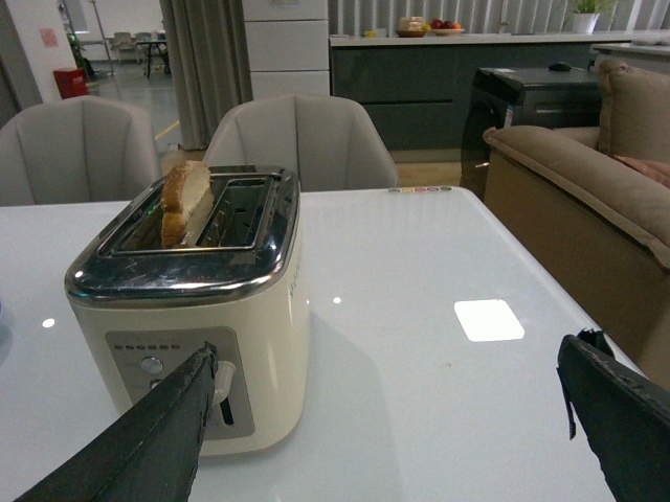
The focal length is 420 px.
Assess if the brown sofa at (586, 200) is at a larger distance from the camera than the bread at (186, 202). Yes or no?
yes
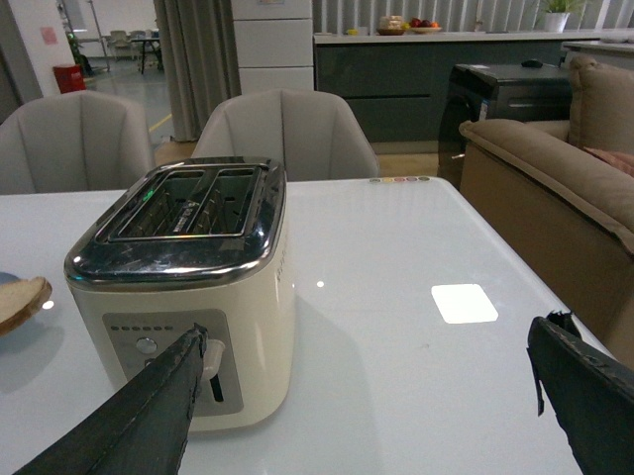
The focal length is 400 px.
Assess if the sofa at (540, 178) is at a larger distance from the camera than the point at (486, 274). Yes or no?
yes
